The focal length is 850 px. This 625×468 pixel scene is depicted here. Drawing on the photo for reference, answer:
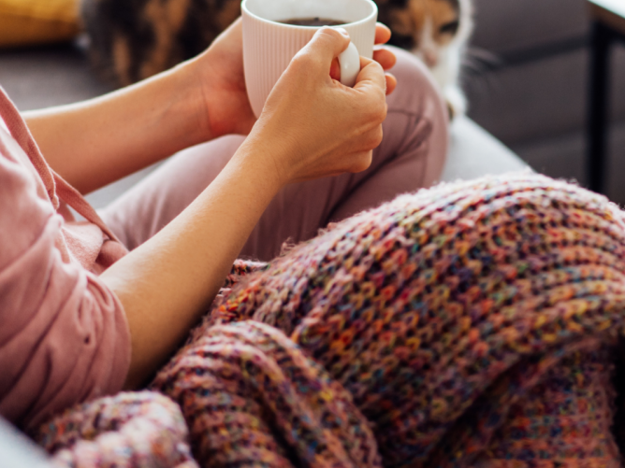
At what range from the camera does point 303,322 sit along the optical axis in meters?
0.45

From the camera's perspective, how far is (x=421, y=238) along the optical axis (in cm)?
44

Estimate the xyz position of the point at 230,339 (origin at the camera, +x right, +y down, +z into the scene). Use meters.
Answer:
(-0.04, 0.06, 0.46)

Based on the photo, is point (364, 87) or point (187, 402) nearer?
point (187, 402)

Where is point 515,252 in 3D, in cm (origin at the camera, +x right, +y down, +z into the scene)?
(11, 1, 43)

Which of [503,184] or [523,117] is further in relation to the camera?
[523,117]

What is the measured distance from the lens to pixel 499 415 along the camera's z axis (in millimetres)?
428

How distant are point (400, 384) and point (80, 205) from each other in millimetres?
346

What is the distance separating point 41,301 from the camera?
1.49 feet

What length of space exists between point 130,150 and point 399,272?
0.42 metres

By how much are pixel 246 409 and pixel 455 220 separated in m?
0.15

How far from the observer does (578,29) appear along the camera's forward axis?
1614 mm

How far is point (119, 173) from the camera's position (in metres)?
0.81

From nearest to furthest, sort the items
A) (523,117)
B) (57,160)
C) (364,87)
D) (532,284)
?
(532,284) → (364,87) → (57,160) → (523,117)

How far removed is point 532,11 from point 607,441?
1253 millimetres

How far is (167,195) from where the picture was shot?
0.83 m

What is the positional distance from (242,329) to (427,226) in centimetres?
11

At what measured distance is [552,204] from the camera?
45 cm

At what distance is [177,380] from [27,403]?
8 centimetres

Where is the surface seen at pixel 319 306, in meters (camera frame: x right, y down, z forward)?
(0.00, 0.04, 0.45)

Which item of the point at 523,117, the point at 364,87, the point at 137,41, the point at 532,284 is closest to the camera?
the point at 532,284

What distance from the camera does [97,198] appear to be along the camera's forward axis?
40.8 inches
